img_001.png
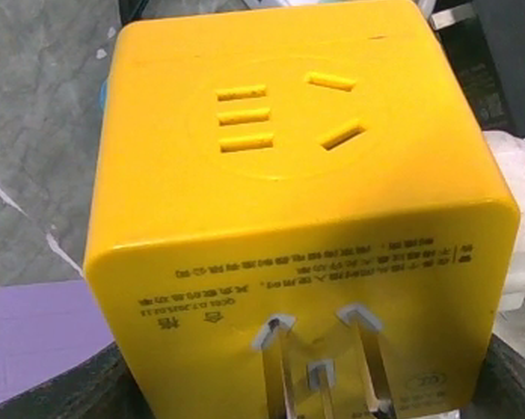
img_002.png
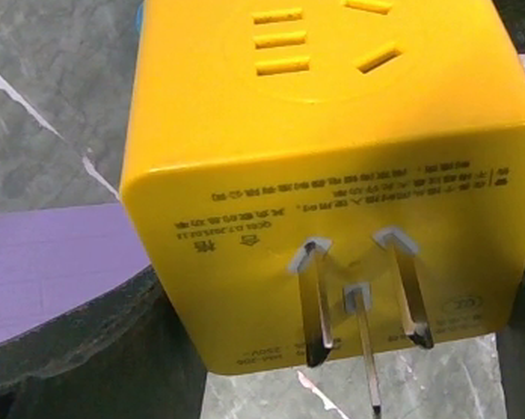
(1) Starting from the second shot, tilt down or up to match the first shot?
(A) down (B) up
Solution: (B) up
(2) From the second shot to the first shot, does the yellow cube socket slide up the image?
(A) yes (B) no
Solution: (B) no
